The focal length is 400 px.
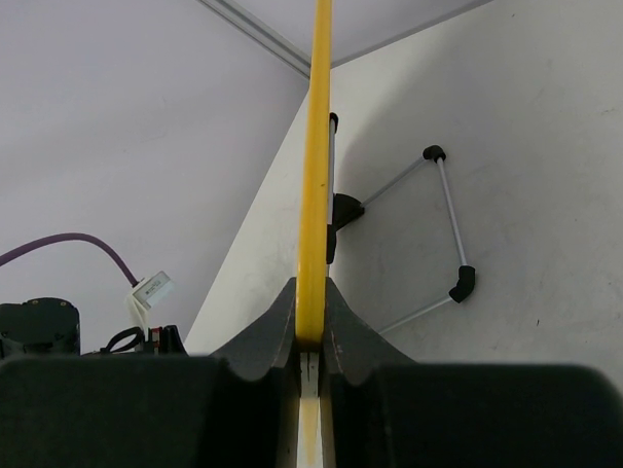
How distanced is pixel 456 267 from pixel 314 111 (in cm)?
20.6

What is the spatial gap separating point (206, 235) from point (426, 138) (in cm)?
51.9

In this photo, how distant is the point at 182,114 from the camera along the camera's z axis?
72.9cm

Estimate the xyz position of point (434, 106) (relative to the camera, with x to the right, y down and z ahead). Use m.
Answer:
(0.121, -0.125, 0.395)

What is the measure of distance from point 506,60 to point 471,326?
22.7 centimetres

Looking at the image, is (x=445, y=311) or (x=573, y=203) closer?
(x=573, y=203)

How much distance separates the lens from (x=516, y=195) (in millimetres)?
267

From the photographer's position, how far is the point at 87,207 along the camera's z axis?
2.278 ft

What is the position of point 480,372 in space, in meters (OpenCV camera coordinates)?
(0.014, 0.012, 0.033)

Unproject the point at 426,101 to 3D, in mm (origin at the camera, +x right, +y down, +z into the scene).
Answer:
(118, -136, 411)

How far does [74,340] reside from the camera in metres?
0.331

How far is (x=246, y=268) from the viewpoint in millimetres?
652

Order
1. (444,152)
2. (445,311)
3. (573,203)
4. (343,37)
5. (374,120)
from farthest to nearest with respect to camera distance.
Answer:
(343,37) → (374,120) → (444,152) → (445,311) → (573,203)

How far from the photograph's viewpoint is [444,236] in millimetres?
307

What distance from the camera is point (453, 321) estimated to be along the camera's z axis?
26.8 centimetres

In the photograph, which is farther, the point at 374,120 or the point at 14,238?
the point at 14,238

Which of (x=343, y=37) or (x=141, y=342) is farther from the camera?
(x=343, y=37)

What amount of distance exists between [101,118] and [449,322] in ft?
2.162

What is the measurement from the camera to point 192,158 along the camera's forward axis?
75.0cm

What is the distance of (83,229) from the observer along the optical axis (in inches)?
27.49

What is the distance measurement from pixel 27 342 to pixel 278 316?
0.302 m

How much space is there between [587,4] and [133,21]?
2.151 ft

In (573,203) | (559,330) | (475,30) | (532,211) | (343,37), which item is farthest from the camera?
(343,37)
